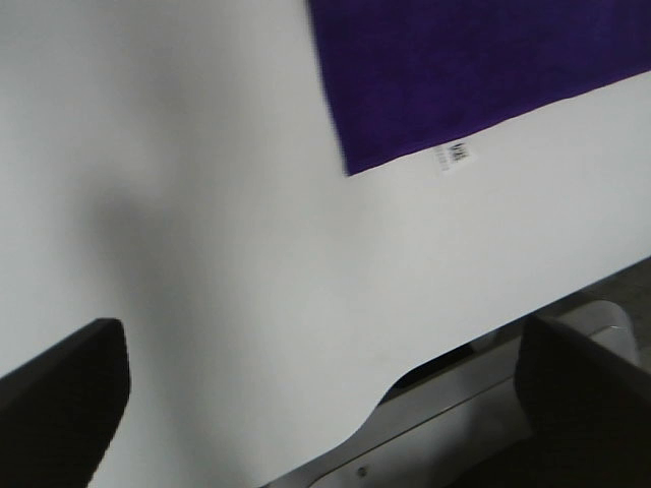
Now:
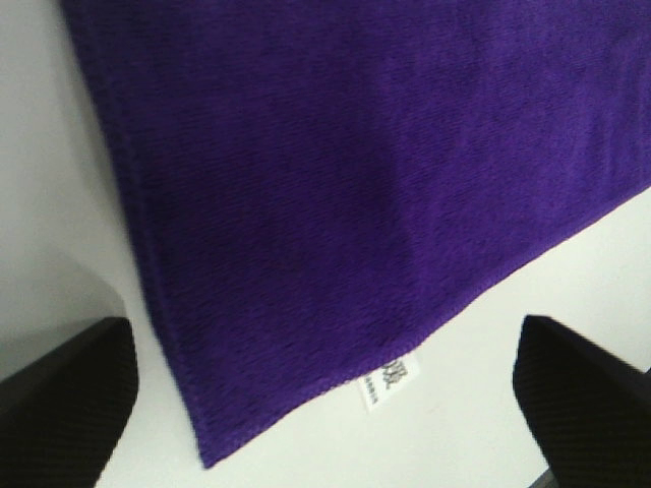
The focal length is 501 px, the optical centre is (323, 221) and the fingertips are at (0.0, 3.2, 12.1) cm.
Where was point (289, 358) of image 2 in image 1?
[393, 127]
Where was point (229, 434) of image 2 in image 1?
[359, 161]
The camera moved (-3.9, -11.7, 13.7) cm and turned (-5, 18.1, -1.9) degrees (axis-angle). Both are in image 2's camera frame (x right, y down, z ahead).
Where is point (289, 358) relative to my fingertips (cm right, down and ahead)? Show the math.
In image 1: (393, 127)
Lens distortion: small
With the camera's turn undone = (393, 127) rotated by (5, -18.1, 1.9) degrees = (237, 80)
Disparity in y = 80 − 358 = -278 px
Pixels from centre = 80 − 221 = -141 px
Depth = (focal length × move down − pixels from centre × move ahead) ÷ disparity = (501 × (-11.7) − (-141) × 13.7) ÷ (-278) = (-5861.7 − (-1931.7)) ÷ (-278) = -3930 ÷ (-278) = 14.1 cm
Right of the camera = (x − centre x) × depth ÷ focal length = (289 − 323) × 14.1 ÷ 501 = -1.0 cm
Down from the camera = (y − centre y) × depth ÷ focal length = (358 − 221) × 14.1 ÷ 501 = 3.9 cm
From the fingertips = (right, down, depth) − fingertips = (-1.0, 3.9, 14.1) − (0.0, 3.2, 12.1) = (-1.0, 0.7, 2.0) cm
Between the fingers? no
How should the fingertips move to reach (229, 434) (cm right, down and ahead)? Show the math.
In image 1: (359, 161)
Lens distortion: small
With the camera's turn undone = (359, 161) rotated by (5, -18.1, 1.9) degrees = (200, 112)
Disparity in y = 112 − 434 = -322 px
Pixels from centre = 112 − 221 = -109 px
Depth = (focal length × move down − pixels from centre × move ahead) ÷ disparity = (501 × (-11.7) − (-109) × 13.7) ÷ (-322) = (-5861.7 − (-1493.3)) ÷ (-322) = -4368.4 ÷ (-322) = 13.6 cm
Right of the camera = (x − centre x) × depth ÷ focal length = (229 − 323) × 13.6 ÷ 501 = -2.6 cm
Down from the camera = (y − centre y) × depth ÷ focal length = (434 − 221) × 13.6 ÷ 501 = 5.8 cm
From the fingertips = (right, down, depth) − fingertips = (-2.6, 5.8, 13.6) − (0.0, 3.2, 12.1) = (-2.6, 2.6, 1.5) cm
Between the fingers? no
